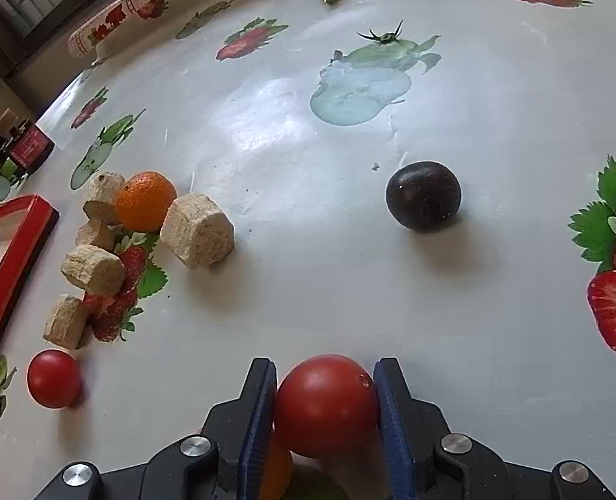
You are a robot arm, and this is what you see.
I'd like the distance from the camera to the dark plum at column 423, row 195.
13.9 centimetres

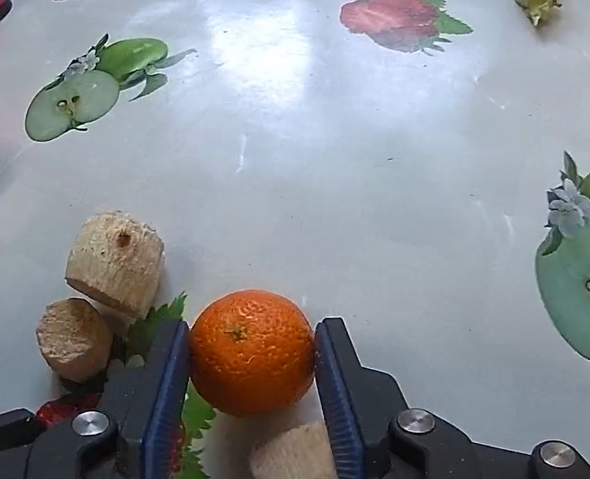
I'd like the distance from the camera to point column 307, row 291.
16.5 centimetres

